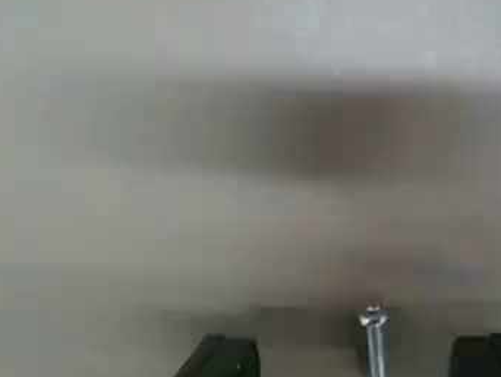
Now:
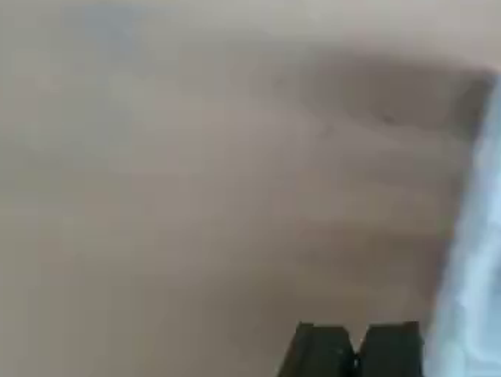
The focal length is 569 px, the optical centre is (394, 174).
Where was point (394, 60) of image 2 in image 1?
out of view
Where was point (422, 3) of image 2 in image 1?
out of view
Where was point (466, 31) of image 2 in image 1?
out of view
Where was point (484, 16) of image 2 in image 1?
out of view
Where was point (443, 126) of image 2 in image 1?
out of view
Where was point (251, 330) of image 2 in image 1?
out of view
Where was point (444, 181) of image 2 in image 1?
out of view
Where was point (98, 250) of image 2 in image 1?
out of view
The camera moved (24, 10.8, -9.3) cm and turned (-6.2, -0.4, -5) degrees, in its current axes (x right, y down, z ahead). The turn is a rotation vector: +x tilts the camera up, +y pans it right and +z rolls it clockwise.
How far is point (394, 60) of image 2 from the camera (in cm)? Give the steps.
Same point in image 1: out of view, so can't triangulate
Depth ≈ 29.0 cm
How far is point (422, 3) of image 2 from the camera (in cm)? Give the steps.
Same point in image 1: out of view, so can't triangulate
Depth ≈ 28.2 cm
